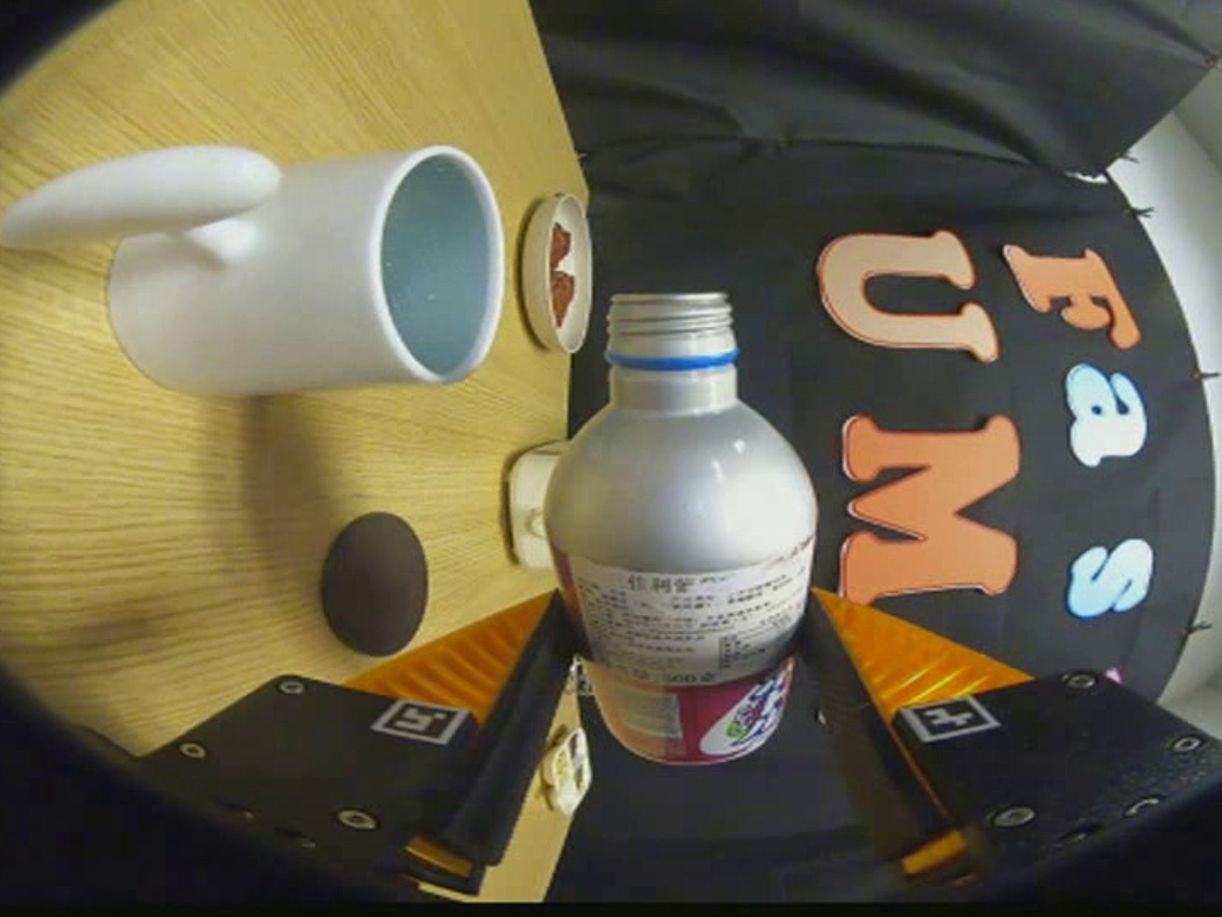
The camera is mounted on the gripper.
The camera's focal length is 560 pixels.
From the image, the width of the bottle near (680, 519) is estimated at 2.3 in.
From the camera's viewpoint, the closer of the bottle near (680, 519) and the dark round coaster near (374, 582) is the bottle.
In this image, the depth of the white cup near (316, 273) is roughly 4.4 in.
